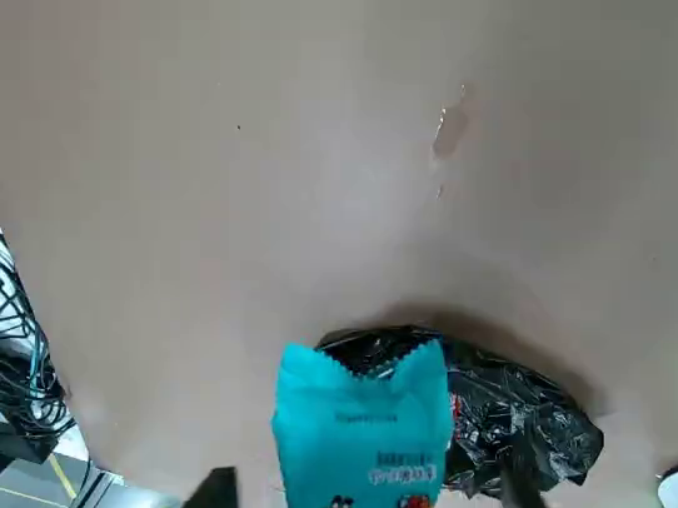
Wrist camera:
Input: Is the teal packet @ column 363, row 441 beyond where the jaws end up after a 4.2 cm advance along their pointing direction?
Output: yep
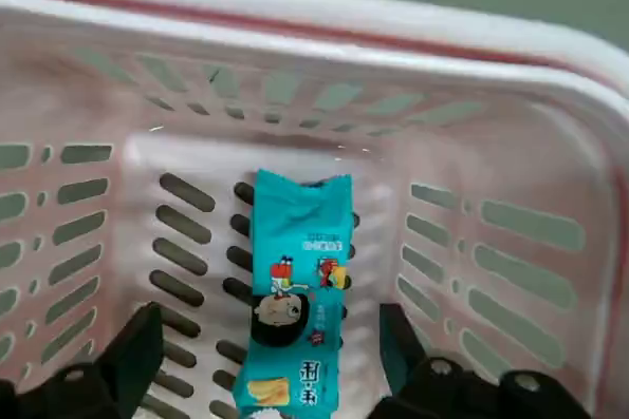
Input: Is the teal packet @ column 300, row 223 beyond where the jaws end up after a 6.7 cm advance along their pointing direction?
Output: nope
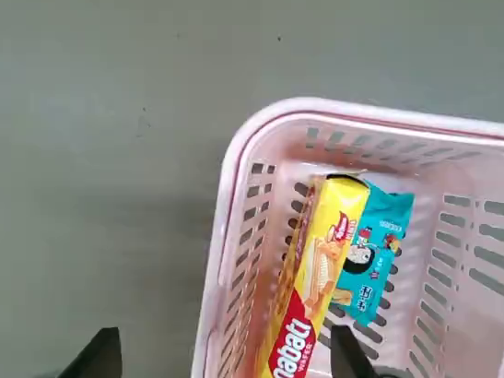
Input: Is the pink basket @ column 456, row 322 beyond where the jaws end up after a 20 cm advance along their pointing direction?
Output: nope
